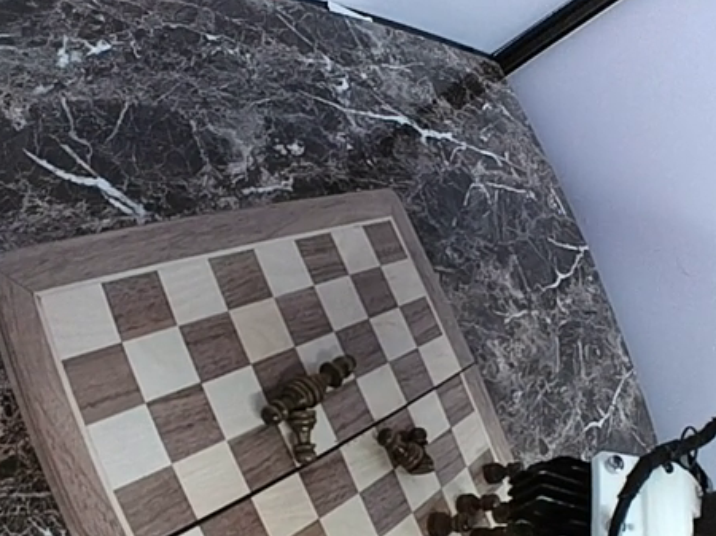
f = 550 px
What is the distance between the camera and pixel <637, 463>? Measure in millimeters. No need to be exact. -> 174 millimeters
What's the distance from my viewpoint to pixel <191, 524>? Measure in millimeters. No need to be exact. -> 218 millimeters
Depth reading at pixel <334, 477>? Measure in millimeters. No need to be exact. -> 276 millimeters
What is the Euclidean distance between pixel <618, 516> and pixel <325, 85>? Measure in millimeters. No need to be exact. -> 391 millimeters
I want to know how far pixel <430, 516> is from pixel <637, 463>. Measure in millimeters. No need to be exact. -> 165 millimeters
